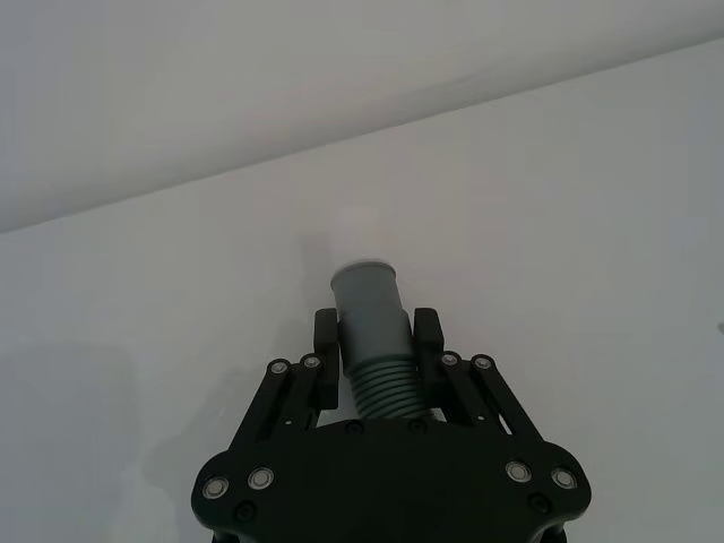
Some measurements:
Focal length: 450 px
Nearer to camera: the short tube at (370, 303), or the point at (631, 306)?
The short tube at (370, 303)
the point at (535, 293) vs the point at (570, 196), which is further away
The point at (570, 196)
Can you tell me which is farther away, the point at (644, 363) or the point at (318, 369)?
The point at (644, 363)
